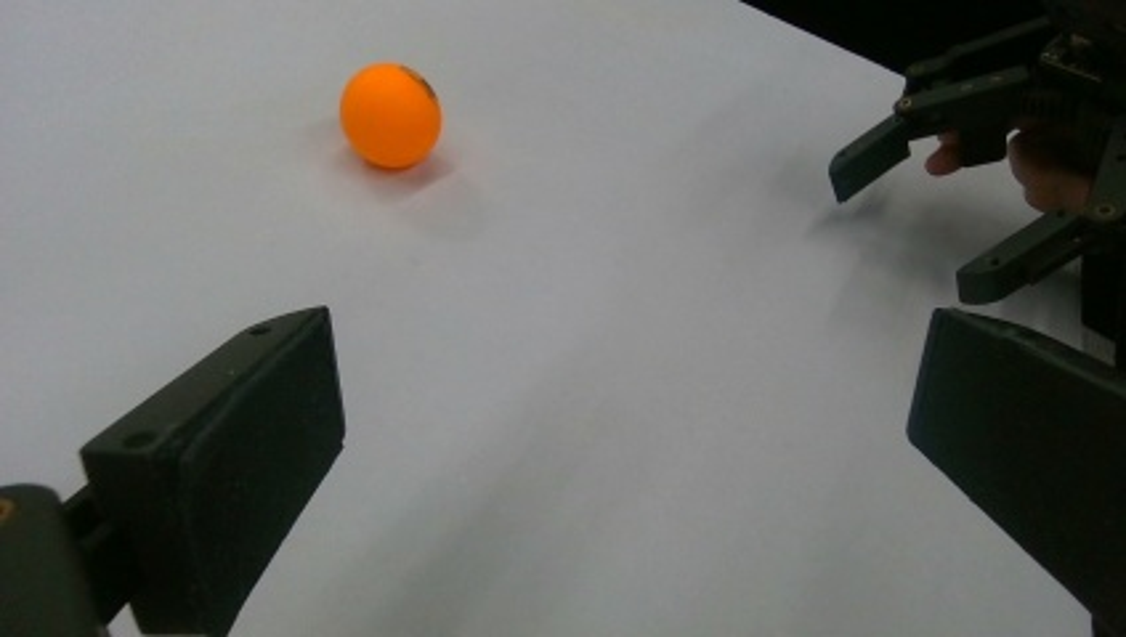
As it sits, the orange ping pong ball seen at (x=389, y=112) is 38 millimetres tall.
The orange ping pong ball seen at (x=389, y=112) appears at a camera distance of 220 millimetres.
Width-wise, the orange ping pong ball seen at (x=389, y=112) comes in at 38 millimetres.
